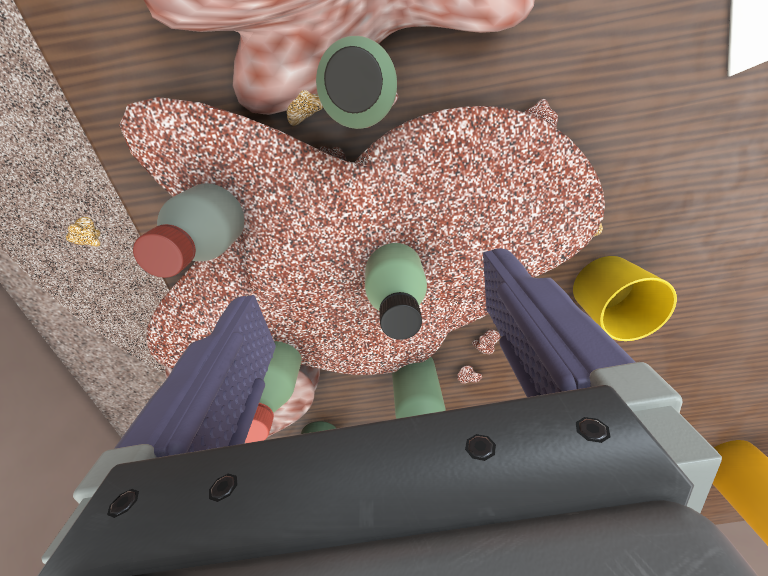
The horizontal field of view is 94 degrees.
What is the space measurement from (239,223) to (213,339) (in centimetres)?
19.2

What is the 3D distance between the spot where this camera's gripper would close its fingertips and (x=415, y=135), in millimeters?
191

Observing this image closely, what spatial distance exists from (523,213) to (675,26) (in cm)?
18.2

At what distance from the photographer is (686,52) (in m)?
0.293

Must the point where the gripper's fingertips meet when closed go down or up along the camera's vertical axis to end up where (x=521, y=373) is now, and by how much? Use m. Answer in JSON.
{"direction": "down", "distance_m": 0.021}

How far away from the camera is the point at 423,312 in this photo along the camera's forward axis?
1.197ft

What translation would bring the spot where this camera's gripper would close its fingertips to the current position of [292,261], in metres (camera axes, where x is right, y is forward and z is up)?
(-0.076, 0.160, 0.029)

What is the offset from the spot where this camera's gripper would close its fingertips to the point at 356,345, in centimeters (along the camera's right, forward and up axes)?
(-2.5, 22.6, -5.5)

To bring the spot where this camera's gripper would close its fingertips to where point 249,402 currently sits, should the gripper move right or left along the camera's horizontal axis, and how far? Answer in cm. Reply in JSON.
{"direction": "left", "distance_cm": 4.3}

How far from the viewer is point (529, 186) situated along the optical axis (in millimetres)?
308

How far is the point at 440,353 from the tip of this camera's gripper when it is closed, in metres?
0.294

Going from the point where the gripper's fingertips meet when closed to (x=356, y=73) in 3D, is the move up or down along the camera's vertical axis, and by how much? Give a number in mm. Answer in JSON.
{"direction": "up", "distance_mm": 114}

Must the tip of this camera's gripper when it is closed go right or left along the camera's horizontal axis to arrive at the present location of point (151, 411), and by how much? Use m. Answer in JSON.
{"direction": "left", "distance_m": 0.057}

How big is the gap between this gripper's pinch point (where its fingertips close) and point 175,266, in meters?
0.147

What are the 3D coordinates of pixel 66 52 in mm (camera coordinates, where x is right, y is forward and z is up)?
(-247, 278, 183)

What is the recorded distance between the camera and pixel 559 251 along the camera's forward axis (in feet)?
1.088

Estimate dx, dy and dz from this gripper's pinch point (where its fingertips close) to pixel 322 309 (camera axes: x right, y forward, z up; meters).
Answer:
(-0.055, 0.196, -0.015)

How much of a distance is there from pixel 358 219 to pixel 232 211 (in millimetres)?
100

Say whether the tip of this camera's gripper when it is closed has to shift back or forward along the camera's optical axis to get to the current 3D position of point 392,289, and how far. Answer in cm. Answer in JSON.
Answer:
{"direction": "forward", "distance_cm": 11.6}

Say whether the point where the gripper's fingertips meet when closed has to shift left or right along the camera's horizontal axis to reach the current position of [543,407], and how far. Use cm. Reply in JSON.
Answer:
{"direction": "right", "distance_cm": 3.2}
